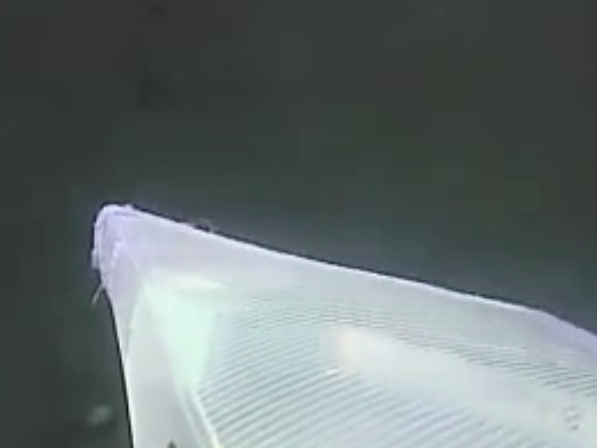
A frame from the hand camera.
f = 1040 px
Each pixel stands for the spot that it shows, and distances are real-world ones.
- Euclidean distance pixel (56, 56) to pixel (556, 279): 18 centimetres.
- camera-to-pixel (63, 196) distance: 34 centimetres.
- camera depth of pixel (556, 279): 35 centimetres.
